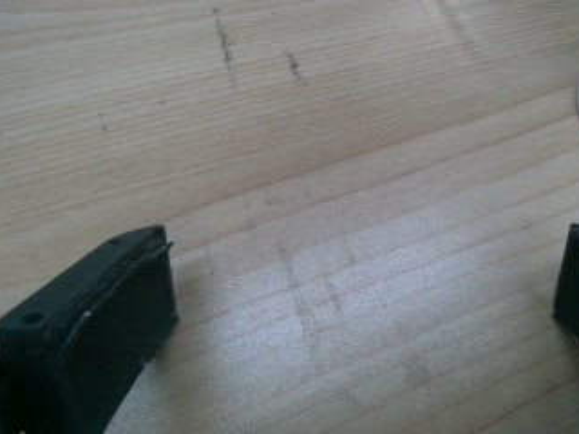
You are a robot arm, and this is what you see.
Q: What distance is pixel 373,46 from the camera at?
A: 0.135 meters
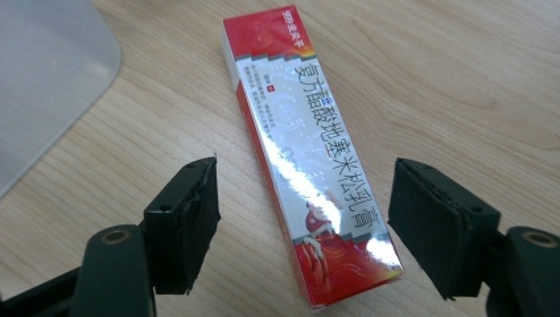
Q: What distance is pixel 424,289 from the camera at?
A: 0.137 meters
